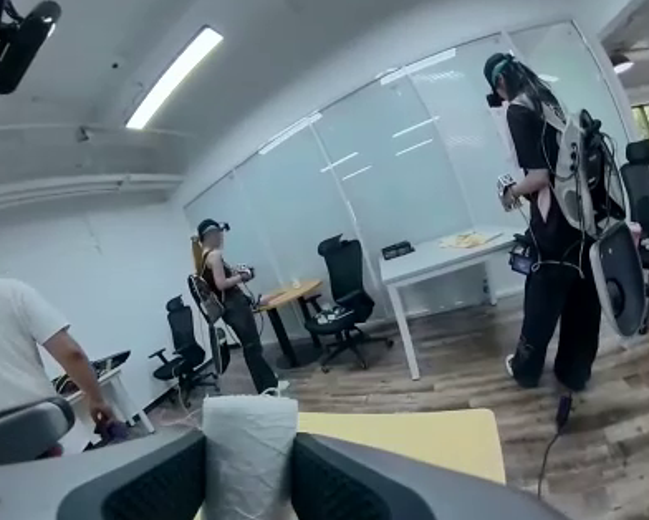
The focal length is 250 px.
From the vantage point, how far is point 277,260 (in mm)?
2932

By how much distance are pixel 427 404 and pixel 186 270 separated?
3.150m

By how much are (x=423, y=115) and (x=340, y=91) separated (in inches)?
30.98

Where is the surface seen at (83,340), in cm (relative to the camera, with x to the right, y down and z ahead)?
(-231.3, 71.0, 160.1)

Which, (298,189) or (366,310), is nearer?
(366,310)

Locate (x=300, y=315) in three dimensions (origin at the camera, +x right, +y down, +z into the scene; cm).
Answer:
(-27.6, 66.7, 298.1)

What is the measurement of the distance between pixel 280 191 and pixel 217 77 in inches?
63.38

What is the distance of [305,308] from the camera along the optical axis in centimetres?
256.1

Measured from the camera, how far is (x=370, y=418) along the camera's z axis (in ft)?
1.506

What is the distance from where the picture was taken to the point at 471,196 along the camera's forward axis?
2.229 metres

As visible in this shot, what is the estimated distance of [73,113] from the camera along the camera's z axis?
1732mm

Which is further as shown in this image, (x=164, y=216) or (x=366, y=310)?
(x=164, y=216)

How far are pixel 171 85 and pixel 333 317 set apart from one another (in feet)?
7.593

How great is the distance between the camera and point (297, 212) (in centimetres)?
274.2

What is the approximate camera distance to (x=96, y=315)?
5.961 feet

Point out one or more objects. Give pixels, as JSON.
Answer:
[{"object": "white cylindrical thread spool", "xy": [249, 464]}]

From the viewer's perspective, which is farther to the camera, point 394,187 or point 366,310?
point 394,187

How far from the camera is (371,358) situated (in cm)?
204.0
